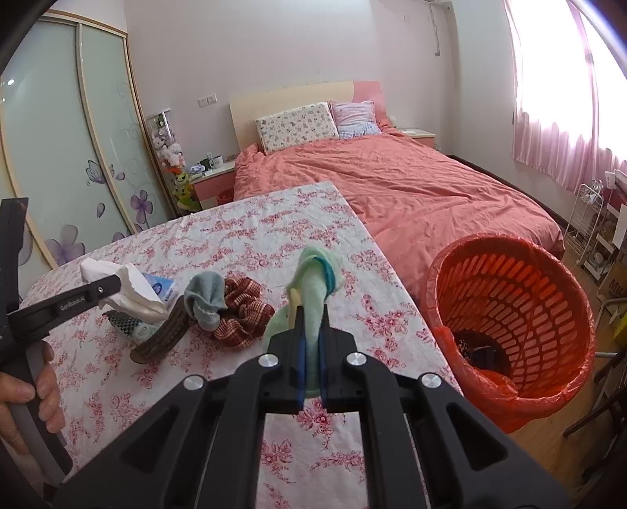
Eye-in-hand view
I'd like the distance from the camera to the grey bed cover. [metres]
not visible
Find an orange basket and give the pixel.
x=510, y=313
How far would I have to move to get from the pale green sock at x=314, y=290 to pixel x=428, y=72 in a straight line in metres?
approx. 3.11 meters
